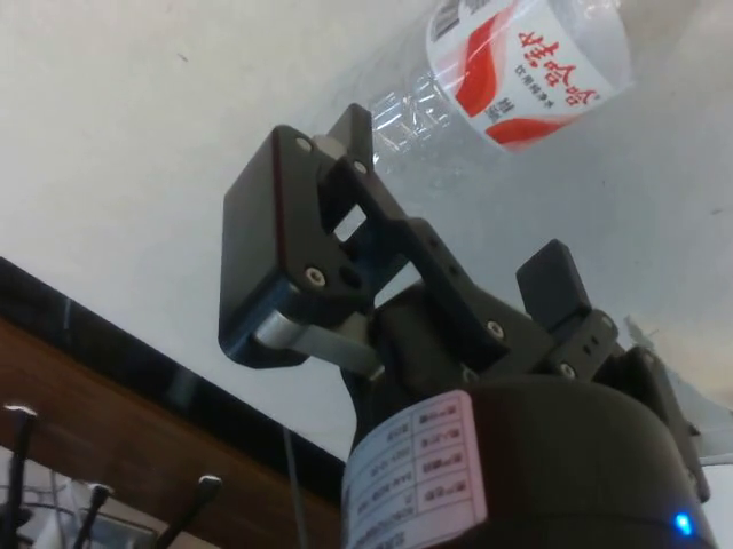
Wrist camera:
Prompt: Identify the one closer to the camera: the bottle @ <514, 58> or the spot at <91, 515>. Tell me briefly.
Response: the bottle @ <514, 58>

